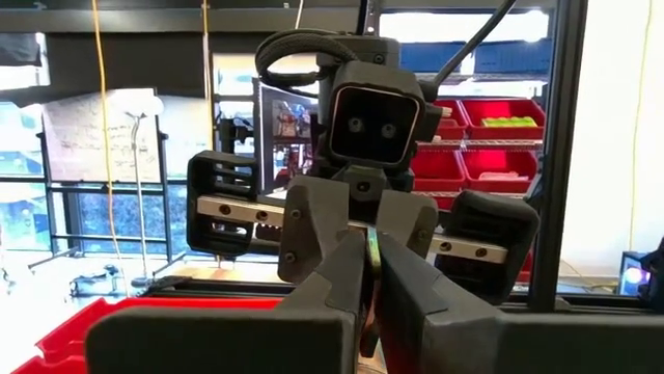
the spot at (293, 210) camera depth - 16.9 cm
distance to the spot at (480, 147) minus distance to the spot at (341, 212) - 224.2 cm
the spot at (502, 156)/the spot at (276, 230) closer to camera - the spot at (276, 230)
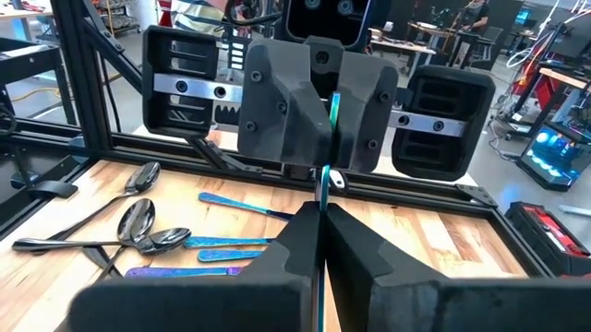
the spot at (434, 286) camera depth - 3.9 cm
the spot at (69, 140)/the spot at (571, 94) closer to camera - the spot at (69, 140)
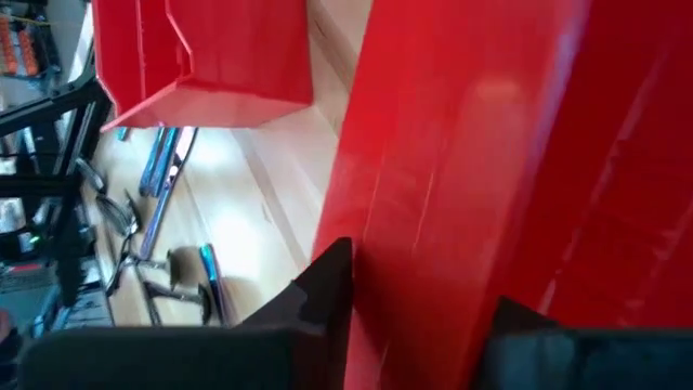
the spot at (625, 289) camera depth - 12.3 cm
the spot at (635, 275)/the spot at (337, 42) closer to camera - the spot at (635, 275)
